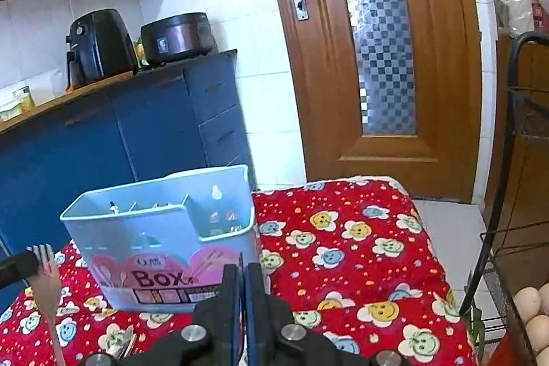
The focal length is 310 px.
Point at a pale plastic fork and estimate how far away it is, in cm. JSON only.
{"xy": [47, 288], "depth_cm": 19.7}
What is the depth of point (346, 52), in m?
1.151
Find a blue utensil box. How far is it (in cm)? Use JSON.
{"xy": [163, 247], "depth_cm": 26.6}
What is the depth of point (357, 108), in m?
1.255
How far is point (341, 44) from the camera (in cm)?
114.2
